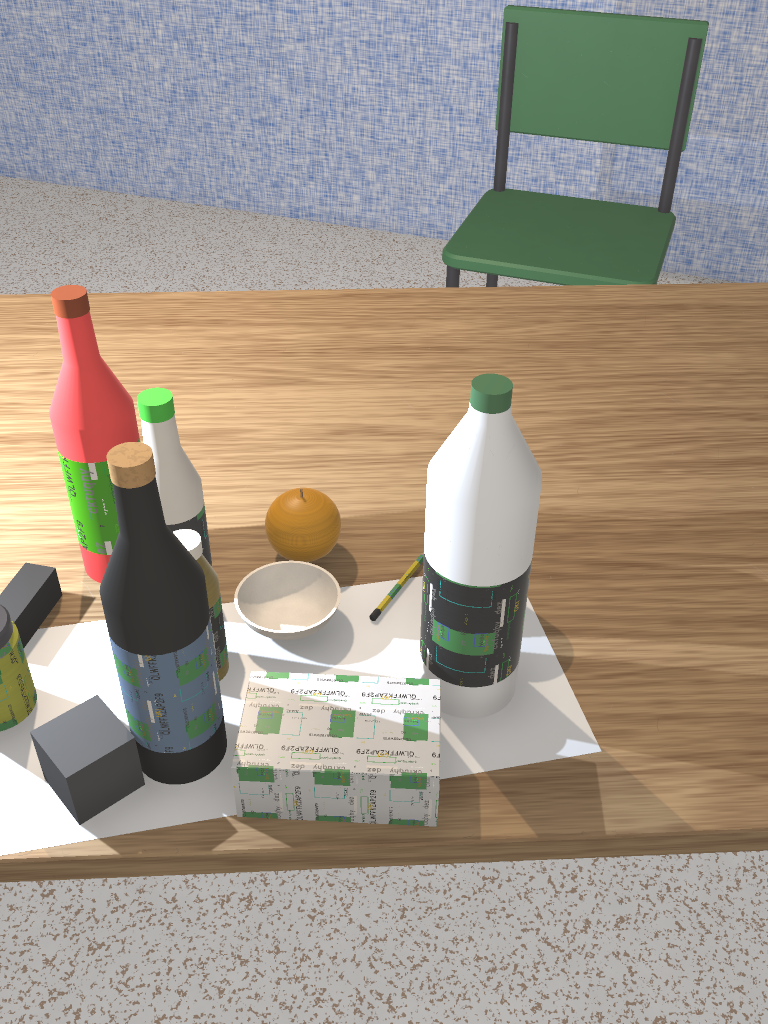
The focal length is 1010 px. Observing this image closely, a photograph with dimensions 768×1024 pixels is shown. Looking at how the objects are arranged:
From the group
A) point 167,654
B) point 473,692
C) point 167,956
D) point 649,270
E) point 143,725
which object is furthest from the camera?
point 649,270

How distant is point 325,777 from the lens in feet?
2.504

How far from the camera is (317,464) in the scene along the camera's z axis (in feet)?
3.887

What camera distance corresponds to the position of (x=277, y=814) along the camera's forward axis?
79.5 cm

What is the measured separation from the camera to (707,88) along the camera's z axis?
276.2 cm

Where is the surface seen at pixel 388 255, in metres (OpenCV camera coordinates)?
(0.014, -0.808, 3.178)

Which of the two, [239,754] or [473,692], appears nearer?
[239,754]

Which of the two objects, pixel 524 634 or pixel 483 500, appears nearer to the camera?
pixel 483 500

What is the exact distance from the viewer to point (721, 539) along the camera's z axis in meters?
1.080

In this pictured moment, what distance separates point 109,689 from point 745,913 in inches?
39.23

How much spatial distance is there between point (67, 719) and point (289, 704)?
6.93 inches

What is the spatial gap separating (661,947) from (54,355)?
1.159 metres

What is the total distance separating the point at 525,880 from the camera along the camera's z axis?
145.5cm

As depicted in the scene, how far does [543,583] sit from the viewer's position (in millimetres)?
1023

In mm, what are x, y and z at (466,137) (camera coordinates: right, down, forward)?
(250, -1136, 3060)

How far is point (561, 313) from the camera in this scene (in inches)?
58.91

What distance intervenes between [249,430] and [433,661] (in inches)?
19.28

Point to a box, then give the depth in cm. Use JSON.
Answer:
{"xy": [339, 749], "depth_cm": 77.6}
